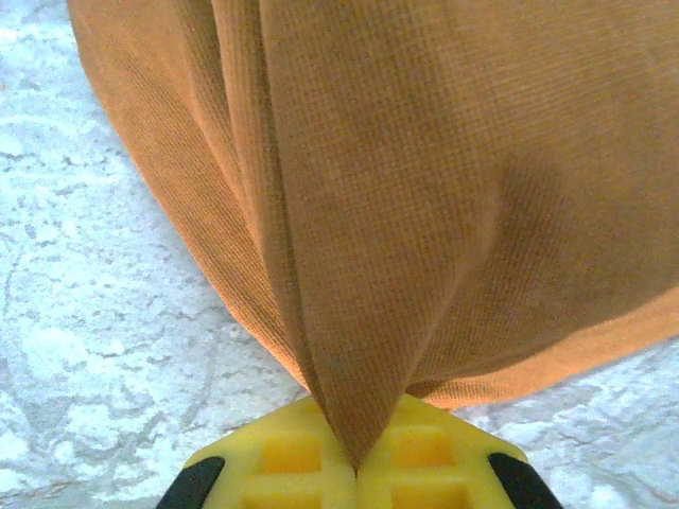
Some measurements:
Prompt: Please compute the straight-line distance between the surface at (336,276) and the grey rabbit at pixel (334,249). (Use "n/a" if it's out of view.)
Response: n/a

Prompt: Point to a rust-orange cloth. (Use "n/a" if it's out of view.)
Response: (403,191)

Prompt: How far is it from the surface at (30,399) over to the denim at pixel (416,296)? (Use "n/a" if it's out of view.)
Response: n/a

